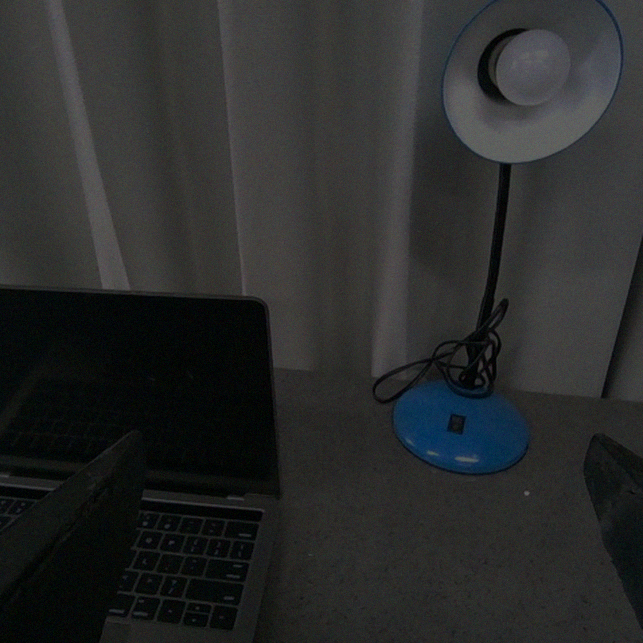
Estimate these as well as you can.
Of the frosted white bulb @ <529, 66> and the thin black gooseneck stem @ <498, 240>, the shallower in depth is the frosted white bulb.
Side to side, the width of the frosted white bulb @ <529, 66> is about 4.8 cm.
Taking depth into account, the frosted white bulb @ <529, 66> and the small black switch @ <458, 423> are 31.9 cm apart.
